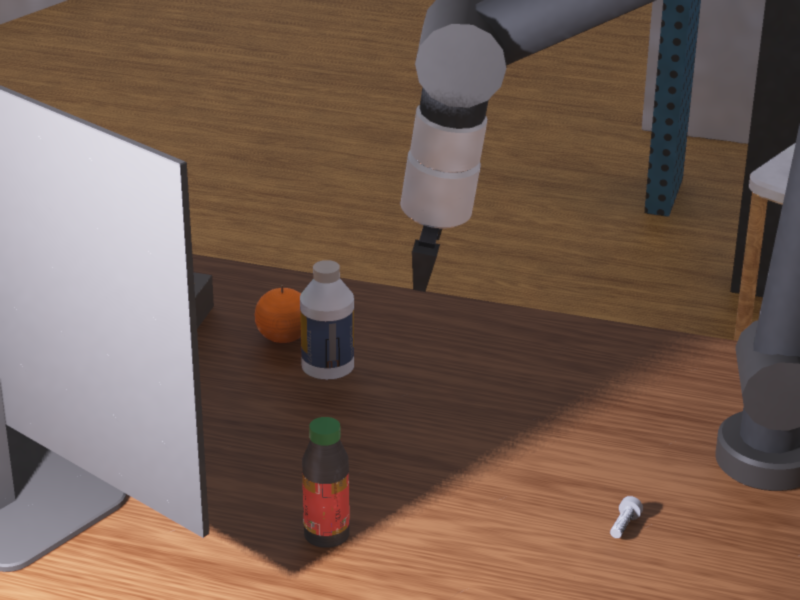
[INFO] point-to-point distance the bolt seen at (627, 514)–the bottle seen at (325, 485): 0.31 m.
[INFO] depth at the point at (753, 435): 1.82 m.
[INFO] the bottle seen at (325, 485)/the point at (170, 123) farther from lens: The point at (170, 123).
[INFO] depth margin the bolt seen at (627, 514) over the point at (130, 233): 0.29 m.
